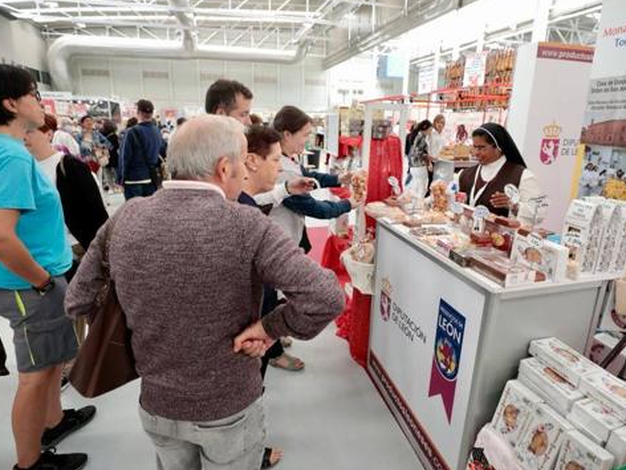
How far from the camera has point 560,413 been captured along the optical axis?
4.61ft

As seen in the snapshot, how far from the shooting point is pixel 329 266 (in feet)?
11.8

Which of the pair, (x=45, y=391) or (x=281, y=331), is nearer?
(x=281, y=331)

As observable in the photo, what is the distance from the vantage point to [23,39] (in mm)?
14048

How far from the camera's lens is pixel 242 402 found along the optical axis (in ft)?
3.81

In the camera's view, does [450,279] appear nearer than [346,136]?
Yes

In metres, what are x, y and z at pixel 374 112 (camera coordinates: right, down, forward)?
(0.42, -0.83, 2.76)

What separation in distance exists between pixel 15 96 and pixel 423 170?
21.0 feet

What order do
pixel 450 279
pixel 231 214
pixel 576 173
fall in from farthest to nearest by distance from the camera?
pixel 576 173 → pixel 450 279 → pixel 231 214

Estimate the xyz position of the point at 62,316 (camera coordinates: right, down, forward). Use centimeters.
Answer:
(-111, 36, 180)

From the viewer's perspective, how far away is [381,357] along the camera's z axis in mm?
2592

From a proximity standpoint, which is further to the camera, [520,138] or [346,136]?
[346,136]

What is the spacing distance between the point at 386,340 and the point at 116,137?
8.36m

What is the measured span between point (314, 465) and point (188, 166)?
1.73 meters

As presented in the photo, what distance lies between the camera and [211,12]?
983 centimetres

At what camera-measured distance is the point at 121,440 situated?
222 cm

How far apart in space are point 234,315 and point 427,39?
12115mm

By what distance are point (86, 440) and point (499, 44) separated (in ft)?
43.2

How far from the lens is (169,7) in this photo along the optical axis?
9478 millimetres

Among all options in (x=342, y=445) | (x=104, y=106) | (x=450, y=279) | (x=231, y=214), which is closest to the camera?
(x=231, y=214)

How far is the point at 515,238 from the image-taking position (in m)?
1.65

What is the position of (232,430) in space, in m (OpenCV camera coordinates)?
(-0.23, 0.56, 1.17)

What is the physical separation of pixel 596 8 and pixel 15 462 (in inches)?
371
